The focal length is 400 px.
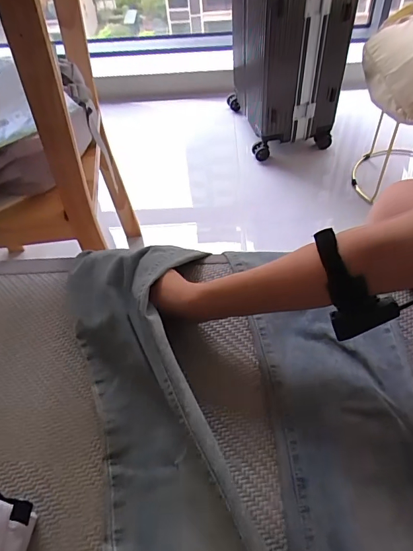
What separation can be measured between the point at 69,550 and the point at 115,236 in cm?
253.7

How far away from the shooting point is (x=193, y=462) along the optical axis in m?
0.416

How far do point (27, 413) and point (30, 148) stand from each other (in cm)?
44.2

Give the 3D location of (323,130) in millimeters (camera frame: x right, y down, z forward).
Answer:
(442, -545, 1507)

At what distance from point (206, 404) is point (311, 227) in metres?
1.864

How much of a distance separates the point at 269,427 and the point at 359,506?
11.1cm

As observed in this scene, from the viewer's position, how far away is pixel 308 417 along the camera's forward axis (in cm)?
43.6

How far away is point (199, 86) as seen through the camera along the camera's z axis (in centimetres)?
195.2

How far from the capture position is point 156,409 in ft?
1.463

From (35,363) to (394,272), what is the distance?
430 millimetres

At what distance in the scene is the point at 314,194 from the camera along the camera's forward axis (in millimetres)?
1944

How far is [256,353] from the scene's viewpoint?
49.7 cm

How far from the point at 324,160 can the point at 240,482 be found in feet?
5.038

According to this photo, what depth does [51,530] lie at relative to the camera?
39.8 centimetres

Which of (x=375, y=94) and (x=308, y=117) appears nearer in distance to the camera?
(x=375, y=94)

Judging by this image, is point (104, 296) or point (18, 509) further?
point (104, 296)

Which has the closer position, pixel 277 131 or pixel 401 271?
pixel 401 271

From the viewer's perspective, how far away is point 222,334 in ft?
1.687

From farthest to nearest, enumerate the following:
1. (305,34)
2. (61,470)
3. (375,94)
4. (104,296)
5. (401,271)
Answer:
(305,34) > (375,94) > (104,296) > (61,470) > (401,271)

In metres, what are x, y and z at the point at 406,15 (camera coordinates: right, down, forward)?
(0.538, -0.699, 1.070)

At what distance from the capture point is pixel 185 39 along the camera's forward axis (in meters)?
2.005

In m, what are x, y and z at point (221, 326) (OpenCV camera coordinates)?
(0.020, 0.066, 0.520)

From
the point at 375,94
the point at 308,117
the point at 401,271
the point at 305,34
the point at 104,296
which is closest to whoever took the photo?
the point at 401,271
